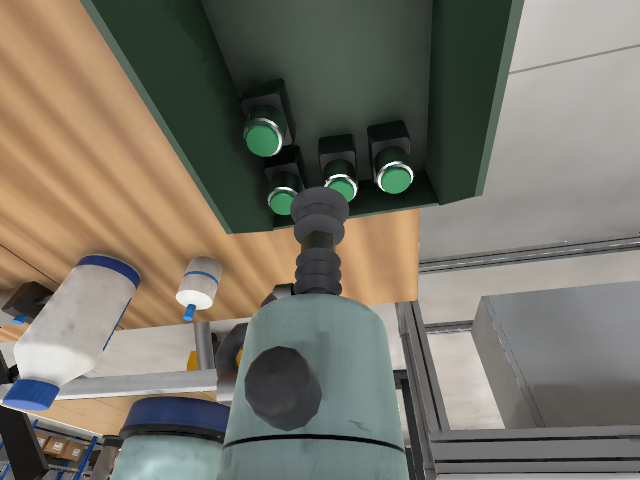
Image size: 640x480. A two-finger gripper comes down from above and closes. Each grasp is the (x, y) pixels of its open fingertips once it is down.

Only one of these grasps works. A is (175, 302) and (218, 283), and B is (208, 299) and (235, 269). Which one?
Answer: A

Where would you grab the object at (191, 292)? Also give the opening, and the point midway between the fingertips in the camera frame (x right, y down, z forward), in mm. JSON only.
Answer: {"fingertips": [[157, 284], [233, 301]], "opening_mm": 87, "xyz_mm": [-146, 63, 347]}

